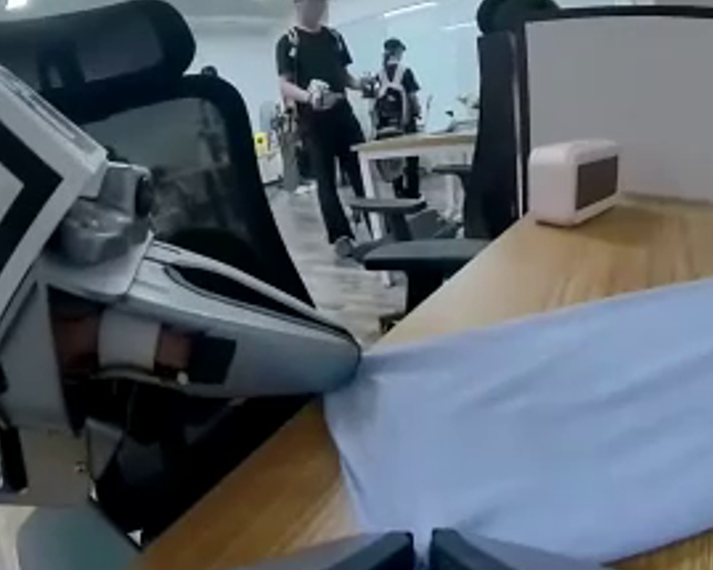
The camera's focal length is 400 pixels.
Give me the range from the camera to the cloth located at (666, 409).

Approximately 12.8 cm.

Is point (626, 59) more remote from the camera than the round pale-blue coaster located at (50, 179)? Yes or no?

Not in the image.

